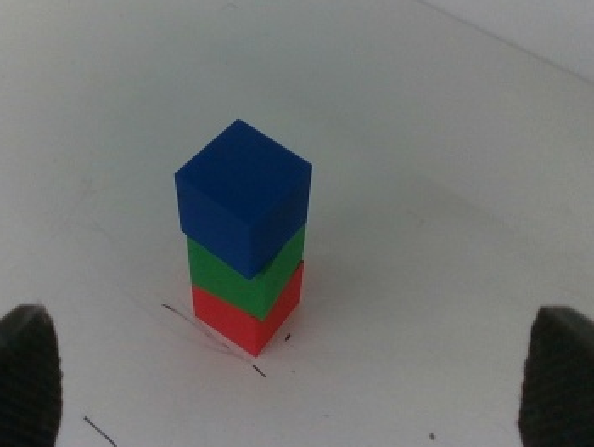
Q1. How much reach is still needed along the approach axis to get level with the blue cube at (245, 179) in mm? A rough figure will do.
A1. Estimated 254 mm.

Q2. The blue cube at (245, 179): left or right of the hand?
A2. Left, no doubt.

